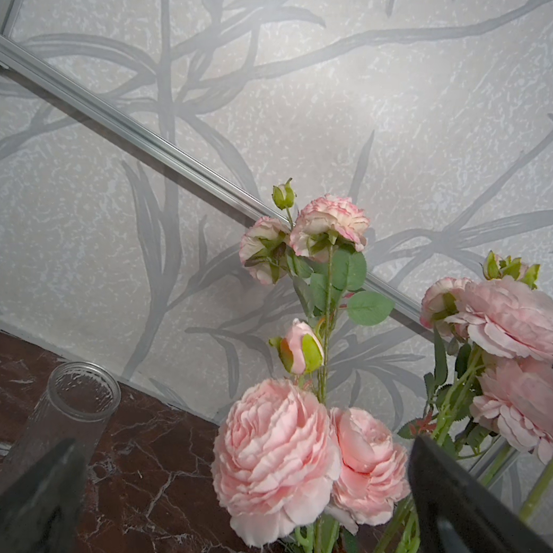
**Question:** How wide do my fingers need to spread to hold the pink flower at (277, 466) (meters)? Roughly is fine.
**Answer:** 0.07 m

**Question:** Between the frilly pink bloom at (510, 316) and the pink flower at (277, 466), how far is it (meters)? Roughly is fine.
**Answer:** 0.20 m

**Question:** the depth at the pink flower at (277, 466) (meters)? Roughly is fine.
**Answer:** 0.18 m

